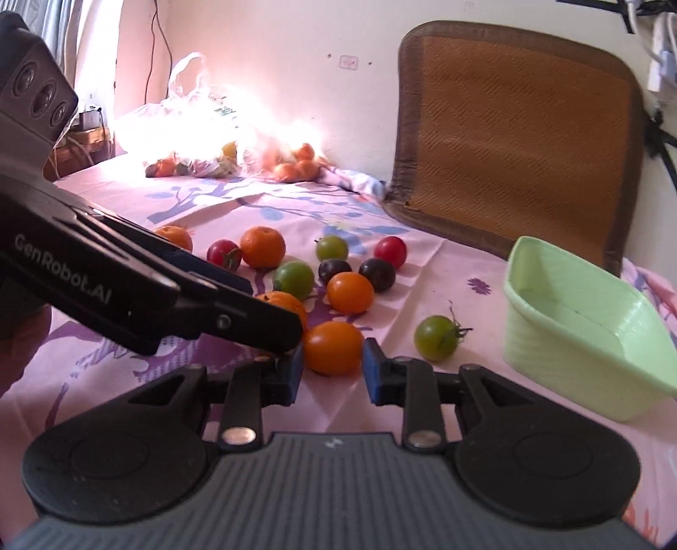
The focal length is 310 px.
> Find the depth of pixel (505, 241). Measure in mm. A rough figure will do. Return JSON.
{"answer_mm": 363}
> what depth is pixel (395, 317) at
Measure in mm. A rough figure will do. Return JSON.
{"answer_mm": 212}
> What's the z-distance of pixel (199, 417) from the camera? Measure in mm. A rough figure will do. Return JSON.
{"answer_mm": 71}
> Which one is deeper in the image, pixel (286, 340) or pixel (471, 112)? Return JSON.
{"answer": "pixel (471, 112)"}
> pixel (452, 30) vs pixel (551, 276), which is further away
Return JSON.
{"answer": "pixel (452, 30)"}
> How far apart are pixel (395, 317) and pixel (452, 30) in real space, point to point? Measure in mm. A rough figure will do. Return JSON.
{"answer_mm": 412}
